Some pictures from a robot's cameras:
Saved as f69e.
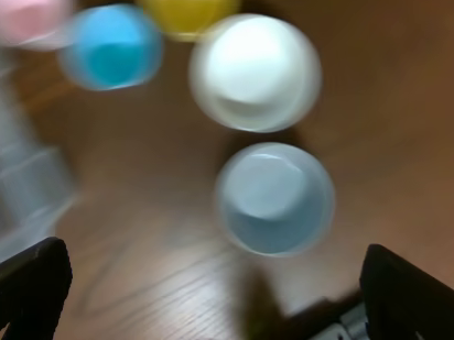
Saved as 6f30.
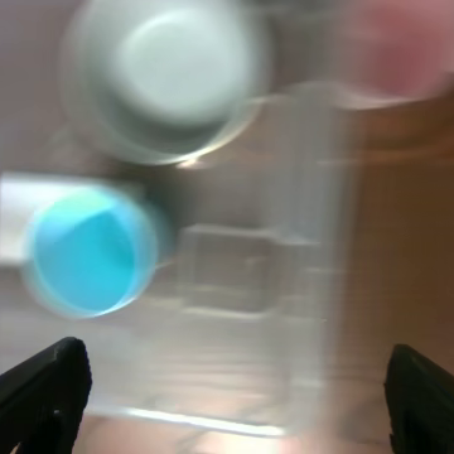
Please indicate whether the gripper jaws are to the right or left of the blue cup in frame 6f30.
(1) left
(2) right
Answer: (2)
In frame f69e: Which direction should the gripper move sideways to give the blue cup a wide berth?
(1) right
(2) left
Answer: (1)
